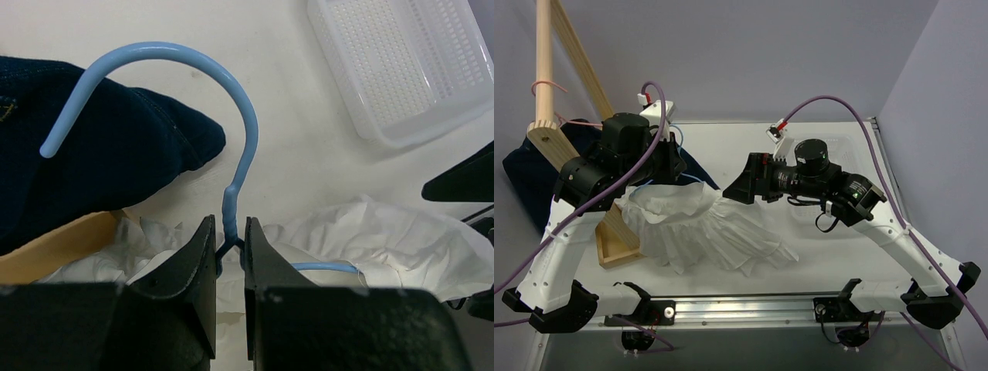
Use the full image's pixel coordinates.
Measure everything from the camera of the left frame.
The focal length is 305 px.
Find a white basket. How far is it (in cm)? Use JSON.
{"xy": [401, 69], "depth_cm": 61.0}
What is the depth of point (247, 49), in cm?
55.9
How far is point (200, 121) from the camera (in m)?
0.316
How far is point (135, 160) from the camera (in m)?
0.239
